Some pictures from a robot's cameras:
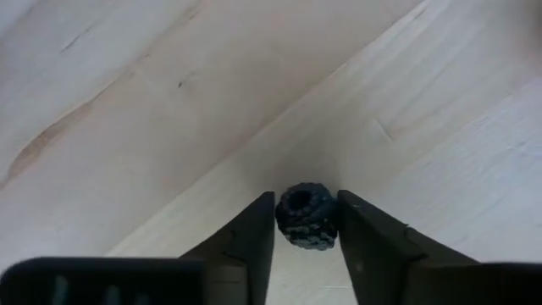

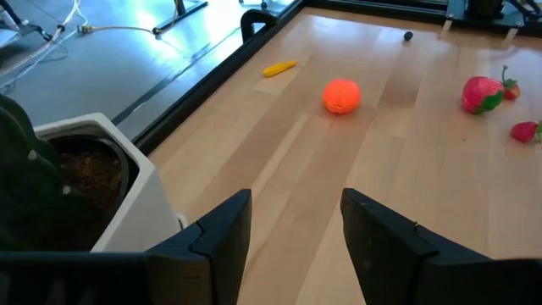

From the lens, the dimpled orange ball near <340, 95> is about thirty-seven centimetres away.
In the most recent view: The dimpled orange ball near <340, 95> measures five centimetres across.
